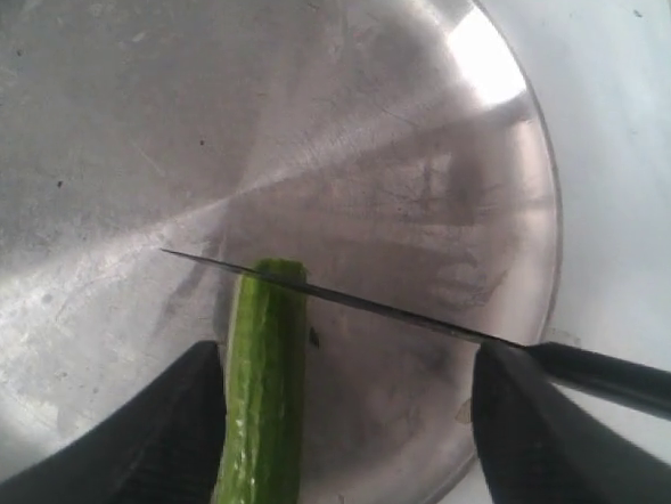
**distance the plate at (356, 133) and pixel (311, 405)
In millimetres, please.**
102 millimetres

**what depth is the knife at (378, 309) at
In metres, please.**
0.208 metres

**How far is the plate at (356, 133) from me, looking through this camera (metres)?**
0.216 metres

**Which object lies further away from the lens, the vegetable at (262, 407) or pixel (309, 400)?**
pixel (309, 400)

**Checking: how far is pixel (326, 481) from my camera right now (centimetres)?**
19.5 centimetres

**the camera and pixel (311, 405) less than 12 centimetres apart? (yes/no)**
no

